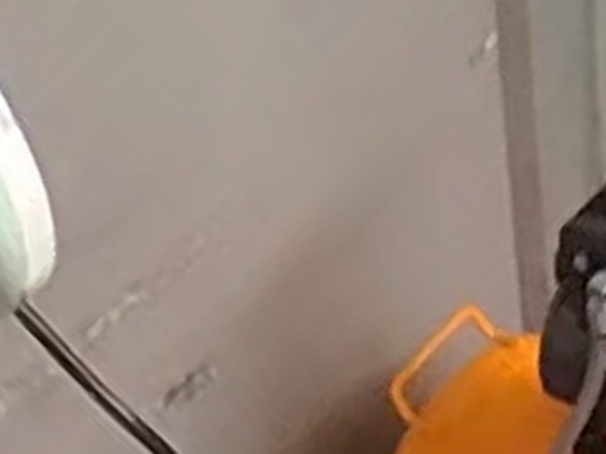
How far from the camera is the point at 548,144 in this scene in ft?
4.29

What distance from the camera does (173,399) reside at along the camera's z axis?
1.05 metres

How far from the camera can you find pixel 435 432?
109.4 cm

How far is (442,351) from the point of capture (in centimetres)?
113.8

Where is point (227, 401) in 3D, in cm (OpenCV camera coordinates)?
(-5.6, 13.3, 107.0)

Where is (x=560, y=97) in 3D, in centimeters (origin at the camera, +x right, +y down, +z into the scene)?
(24.3, -12.3, 127.8)

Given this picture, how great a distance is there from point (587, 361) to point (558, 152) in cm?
45.2

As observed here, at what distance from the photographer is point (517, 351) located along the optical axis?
1.14 meters

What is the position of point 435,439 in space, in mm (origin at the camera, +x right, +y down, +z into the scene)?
(106, 170, 1093)

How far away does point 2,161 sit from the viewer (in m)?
0.34

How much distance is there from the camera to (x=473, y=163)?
4.146 feet

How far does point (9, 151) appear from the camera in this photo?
0.34m

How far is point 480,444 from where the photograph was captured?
1095mm
